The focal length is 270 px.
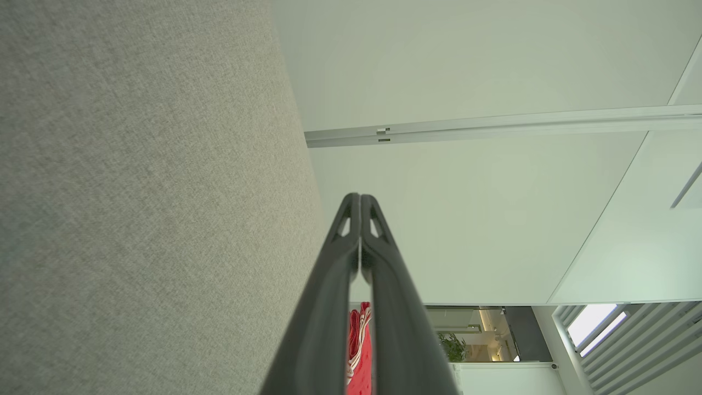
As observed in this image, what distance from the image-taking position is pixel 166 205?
0.152 meters

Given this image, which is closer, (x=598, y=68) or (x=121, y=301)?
(x=121, y=301)

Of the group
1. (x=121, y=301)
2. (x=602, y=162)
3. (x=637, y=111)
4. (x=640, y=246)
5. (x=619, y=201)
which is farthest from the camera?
(x=640, y=246)

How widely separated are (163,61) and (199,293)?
5.79 inches

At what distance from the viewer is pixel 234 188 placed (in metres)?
0.214

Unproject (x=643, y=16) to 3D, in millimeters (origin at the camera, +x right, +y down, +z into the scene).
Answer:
(630, -372, 532)

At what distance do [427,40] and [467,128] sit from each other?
0.264 metres

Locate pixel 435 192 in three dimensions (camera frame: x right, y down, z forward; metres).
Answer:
(0.278, 0.016, 0.890)

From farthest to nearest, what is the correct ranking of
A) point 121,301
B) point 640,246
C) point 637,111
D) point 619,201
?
point 640,246
point 619,201
point 637,111
point 121,301

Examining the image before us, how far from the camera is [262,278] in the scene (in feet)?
0.832

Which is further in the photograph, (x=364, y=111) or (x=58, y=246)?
(x=364, y=111)

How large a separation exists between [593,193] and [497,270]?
45.6 cm

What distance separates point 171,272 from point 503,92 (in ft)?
2.485

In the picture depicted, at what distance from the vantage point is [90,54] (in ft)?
0.367

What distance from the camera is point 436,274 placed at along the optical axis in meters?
1.158

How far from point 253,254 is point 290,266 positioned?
0.087 m

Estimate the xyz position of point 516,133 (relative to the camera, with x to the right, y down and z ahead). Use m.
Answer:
(0.451, -0.151, 0.725)

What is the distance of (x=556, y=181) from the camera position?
2.654 feet

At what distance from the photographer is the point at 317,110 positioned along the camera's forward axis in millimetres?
720

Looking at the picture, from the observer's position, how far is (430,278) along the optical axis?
3.899 ft

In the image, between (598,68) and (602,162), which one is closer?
(598,68)

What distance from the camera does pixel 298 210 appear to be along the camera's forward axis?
35.1cm

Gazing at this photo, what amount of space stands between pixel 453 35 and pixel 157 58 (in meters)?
0.612
